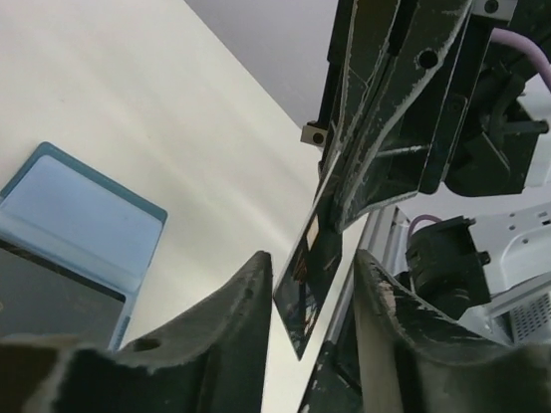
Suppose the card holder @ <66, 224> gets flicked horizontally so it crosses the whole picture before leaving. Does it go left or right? right
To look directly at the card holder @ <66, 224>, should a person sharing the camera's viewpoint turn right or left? left
